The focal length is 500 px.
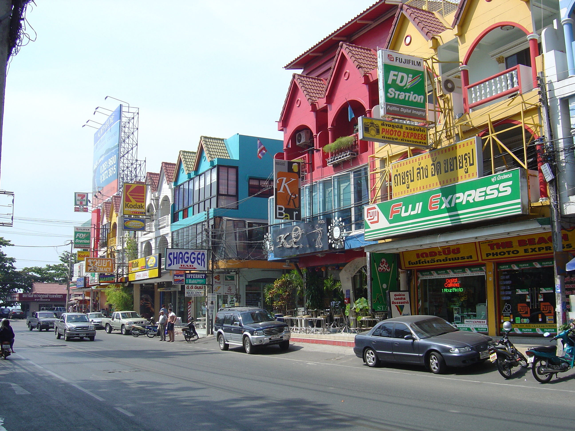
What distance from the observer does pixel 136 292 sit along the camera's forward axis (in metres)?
48.5

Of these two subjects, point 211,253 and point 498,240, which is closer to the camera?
point 498,240

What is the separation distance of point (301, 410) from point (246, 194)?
89.1 feet

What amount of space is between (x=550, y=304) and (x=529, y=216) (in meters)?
3.28

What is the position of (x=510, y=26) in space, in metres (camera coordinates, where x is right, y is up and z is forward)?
(7.61, 6.46, 17.02)

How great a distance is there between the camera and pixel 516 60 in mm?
17828

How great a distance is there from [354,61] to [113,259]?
110 feet

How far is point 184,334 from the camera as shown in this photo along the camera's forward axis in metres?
27.6

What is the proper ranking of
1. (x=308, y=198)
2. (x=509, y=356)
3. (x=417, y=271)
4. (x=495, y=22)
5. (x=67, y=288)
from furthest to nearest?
(x=67, y=288)
(x=308, y=198)
(x=417, y=271)
(x=495, y=22)
(x=509, y=356)

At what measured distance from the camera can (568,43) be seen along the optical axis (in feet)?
49.5

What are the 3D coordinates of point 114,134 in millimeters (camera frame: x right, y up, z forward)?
(-22145, 10384, 63812)

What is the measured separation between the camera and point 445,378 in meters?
12.5

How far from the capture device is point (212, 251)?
29609 millimetres

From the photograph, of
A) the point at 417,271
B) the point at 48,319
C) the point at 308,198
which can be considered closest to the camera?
the point at 417,271

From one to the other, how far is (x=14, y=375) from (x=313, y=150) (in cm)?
1737

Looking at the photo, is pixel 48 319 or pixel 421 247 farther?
pixel 48 319

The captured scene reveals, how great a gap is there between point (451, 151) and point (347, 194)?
7124mm

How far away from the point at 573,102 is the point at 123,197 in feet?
115

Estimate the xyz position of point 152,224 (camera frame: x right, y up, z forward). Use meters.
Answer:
(-12.24, -0.77, 45.19)

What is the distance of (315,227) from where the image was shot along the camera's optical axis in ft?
78.3

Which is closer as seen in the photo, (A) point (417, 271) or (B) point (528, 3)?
(B) point (528, 3)

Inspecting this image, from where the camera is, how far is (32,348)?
2381cm

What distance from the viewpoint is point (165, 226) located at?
4238 cm
